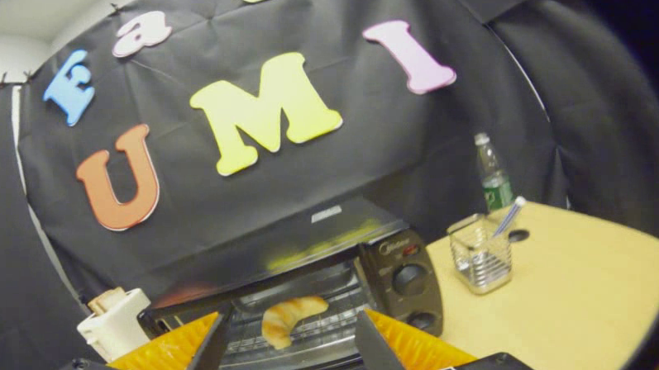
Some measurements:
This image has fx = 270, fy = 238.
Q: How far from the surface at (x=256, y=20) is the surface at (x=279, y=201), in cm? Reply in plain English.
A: Measured point to point, the surface at (x=279, y=201) and the surface at (x=256, y=20) are 68.6 cm apart.
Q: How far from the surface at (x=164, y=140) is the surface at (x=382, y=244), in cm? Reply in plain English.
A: Measured point to point, the surface at (x=382, y=244) and the surface at (x=164, y=140) are 69.1 cm apart.
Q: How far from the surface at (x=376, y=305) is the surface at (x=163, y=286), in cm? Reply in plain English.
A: Measured point to point, the surface at (x=163, y=286) and the surface at (x=376, y=305) are 67.3 cm apart.
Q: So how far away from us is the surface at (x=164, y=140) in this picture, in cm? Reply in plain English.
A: Along the camera's viewing axis, the surface at (x=164, y=140) is 65.2 cm out.
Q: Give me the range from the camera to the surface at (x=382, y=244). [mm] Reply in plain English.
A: Along the camera's viewing axis, the surface at (x=382, y=244) is 248 mm out.
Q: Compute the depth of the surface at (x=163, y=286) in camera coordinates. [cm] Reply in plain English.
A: The camera is separated from the surface at (x=163, y=286) by 61.3 cm.
